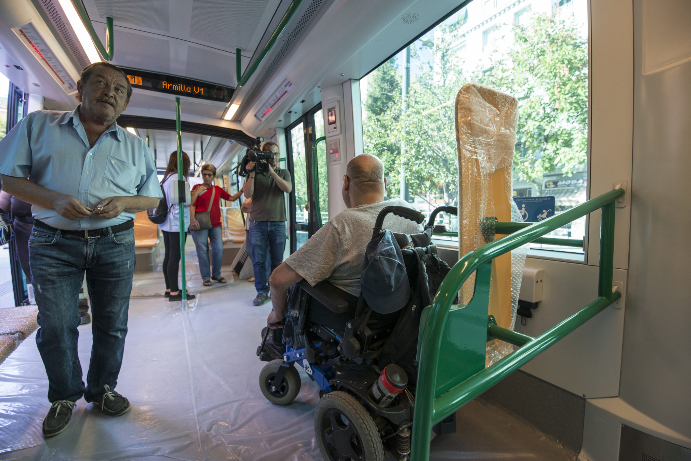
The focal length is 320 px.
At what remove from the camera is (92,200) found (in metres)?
1.35

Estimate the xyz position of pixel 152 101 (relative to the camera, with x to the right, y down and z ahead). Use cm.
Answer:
(-230, -153, 379)

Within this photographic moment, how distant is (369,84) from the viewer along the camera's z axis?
280cm

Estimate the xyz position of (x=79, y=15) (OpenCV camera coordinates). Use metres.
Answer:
(-1.76, -1.43, 2.12)

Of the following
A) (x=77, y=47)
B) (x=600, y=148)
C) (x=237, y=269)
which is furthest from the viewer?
(x=237, y=269)

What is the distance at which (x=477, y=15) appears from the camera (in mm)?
1917

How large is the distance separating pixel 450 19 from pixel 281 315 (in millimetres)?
2082

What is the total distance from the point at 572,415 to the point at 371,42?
2356mm

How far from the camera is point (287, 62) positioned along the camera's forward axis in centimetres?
275

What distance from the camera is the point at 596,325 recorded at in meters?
1.21

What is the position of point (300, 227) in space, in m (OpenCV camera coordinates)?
(-0.62, -0.04, 4.42)

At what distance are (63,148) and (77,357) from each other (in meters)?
0.92

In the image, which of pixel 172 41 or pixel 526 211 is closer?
pixel 526 211

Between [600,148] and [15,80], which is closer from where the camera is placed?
[600,148]

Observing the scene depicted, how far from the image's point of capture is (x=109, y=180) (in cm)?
140

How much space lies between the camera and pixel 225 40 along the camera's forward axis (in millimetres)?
2756

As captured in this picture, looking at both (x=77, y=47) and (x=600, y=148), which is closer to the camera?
(x=600, y=148)

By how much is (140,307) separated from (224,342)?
1423 millimetres

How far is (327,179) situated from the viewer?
3.00 metres

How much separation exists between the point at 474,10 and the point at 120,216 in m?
2.25

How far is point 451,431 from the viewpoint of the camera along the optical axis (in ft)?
4.02

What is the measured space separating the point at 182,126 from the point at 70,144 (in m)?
3.14

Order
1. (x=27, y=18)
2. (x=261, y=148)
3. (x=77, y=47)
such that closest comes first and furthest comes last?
(x=27, y=18)
(x=77, y=47)
(x=261, y=148)
